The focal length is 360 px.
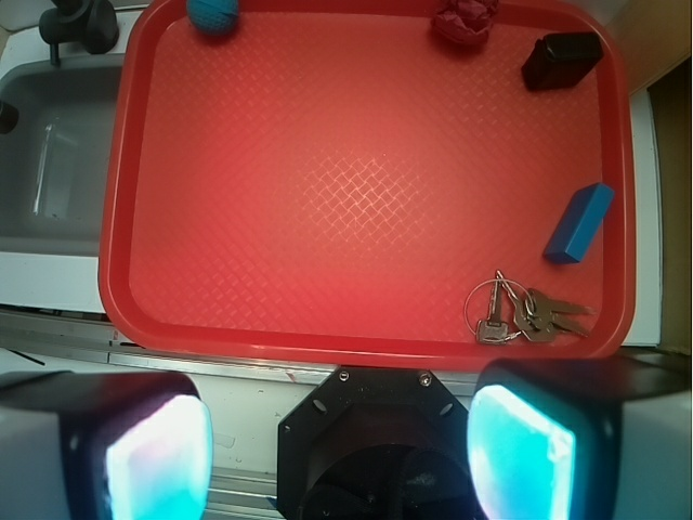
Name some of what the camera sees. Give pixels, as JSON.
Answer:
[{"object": "black box", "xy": [562, 61]}]

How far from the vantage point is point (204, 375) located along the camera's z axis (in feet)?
0.926
